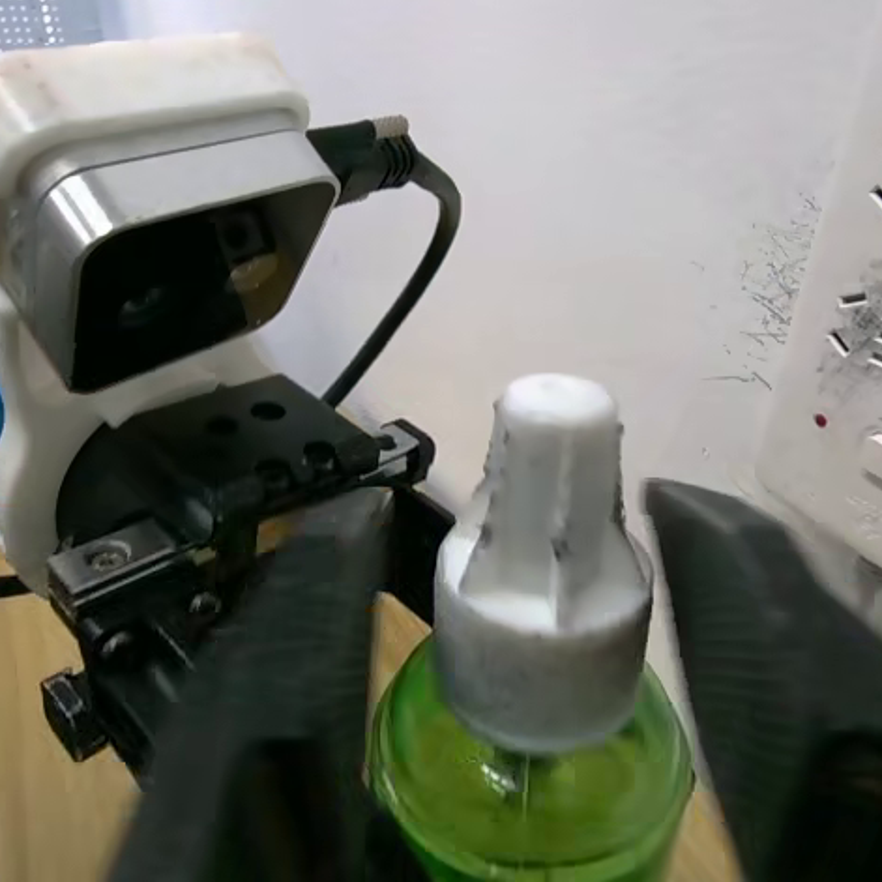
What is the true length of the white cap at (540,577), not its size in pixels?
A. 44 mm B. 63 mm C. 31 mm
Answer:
A. 44 mm
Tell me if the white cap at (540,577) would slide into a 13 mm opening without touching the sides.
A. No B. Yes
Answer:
A. No
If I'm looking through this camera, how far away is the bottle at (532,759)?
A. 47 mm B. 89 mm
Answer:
B. 89 mm
